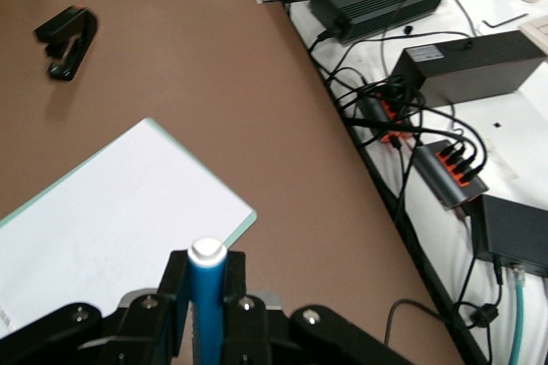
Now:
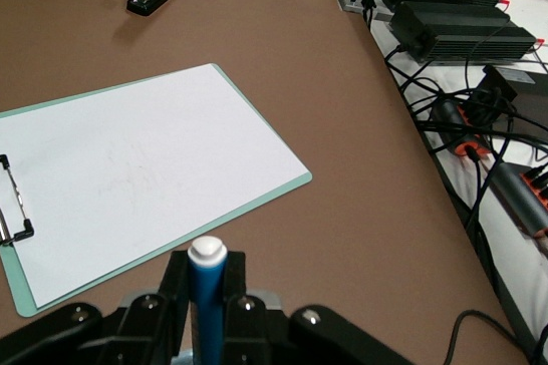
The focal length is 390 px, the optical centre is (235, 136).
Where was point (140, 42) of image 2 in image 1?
[72, 116]
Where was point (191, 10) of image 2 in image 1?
[112, 57]
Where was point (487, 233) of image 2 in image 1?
[412, 217]
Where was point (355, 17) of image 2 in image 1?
[274, 8]
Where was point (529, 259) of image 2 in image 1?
[449, 229]
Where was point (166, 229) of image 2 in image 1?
hidden
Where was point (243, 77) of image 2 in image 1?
[178, 124]
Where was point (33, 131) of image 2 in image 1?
[4, 254]
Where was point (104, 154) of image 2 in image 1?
[73, 256]
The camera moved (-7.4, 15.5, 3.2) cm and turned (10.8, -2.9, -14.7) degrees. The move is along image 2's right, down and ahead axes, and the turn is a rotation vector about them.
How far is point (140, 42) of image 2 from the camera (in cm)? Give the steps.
Match in image 1: (72, 116)
Lens distortion: small
Corrected for the turn = (72, 116) rotated by (-10.8, 2.9, 14.7) degrees = (96, 151)
Disparity in y = 151 - 42 = 109 px
Pixels from centre = 151 - 136 = 15 px
Depth = (focal length * move down - pixels from centre * move ahead) / disparity = (390 * 15.5 - 15 * 3.2) / 109 = (6045 - 48) / 109 = 5997 / 109 = 55.0 cm
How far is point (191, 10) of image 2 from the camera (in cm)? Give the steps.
Match in image 1: (112, 57)
Lens distortion: small
Corrected for the turn = (112, 57) rotated by (-10.8, 2.9, 14.7) degrees = (150, 106)
Disparity in y = 106 - 10 = 96 px
Pixels from centre = 106 - 136 = -30 px
Depth = (focal length * move down - pixels from centre * move ahead) / disparity = (390 * 15.5 - (-30) * 3.2) / 96 = (6045 - (-96)) / 96 = 6141 / 96 = 64.0 cm
